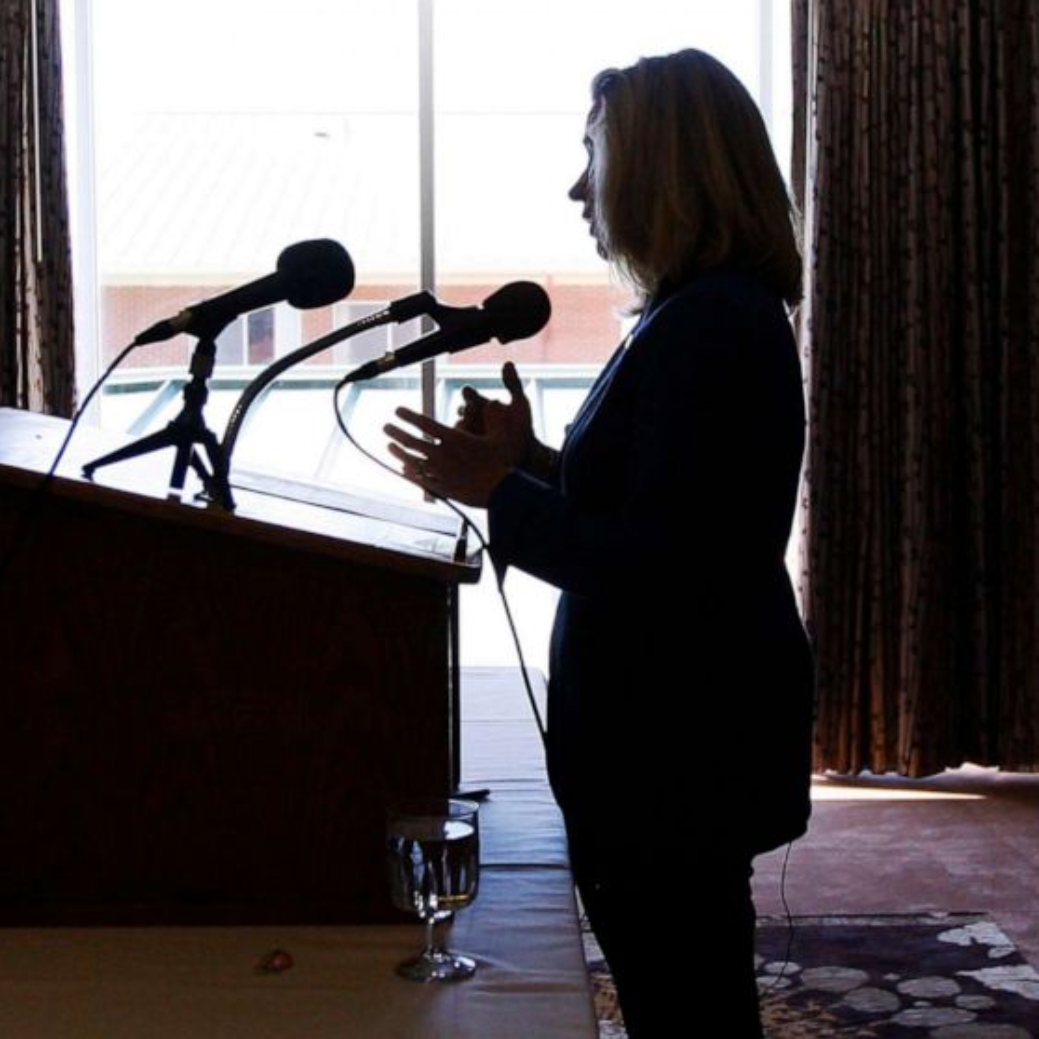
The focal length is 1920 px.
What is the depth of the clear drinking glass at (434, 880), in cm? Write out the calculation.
Edge pixels: (435, 802), (435, 983)
Actual size parallel to the image plane ≈ 13.4 cm
Size in pixels = 983 - 802 = 181 px
Distance from the camera = focal length · actual size / size in pixels = 1920 · 13.4 / 181 = 142.1 cm
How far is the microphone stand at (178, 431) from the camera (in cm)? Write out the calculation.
Edge pixels: (209, 339), (209, 505)
Actual size parallel to the image plane ≈ 14.1 cm
Size in pixels = 505 - 339 = 166 px
Distance from the camera = focal length · actual size / size in pixels = 1920 · 14.1 / 166 = 163.1 cm
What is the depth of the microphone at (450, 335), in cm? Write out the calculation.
Edge pixels: (345, 377), (548, 323)
Actual size parallel to the image plane ≈ 19.0 cm
Size in pixels = √((548 - 345)² + (377 - 323)²) = 210 px
Distance from the camera = focal length · actual size / size in pixels = 1920 · 19.0 / 210 = 173.7 cm
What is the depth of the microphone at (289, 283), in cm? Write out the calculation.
Edge pixels: (132, 341), (355, 273)
Actual size parallel to the image plane ≈ 20.0 cm
Size in pixels = √((355 - 132)² + (341 - 273)²) = 233 px
Distance from the camera = focal length · actual size / size in pixels = 1920 · 20.0 / 233 = 164.8 cm
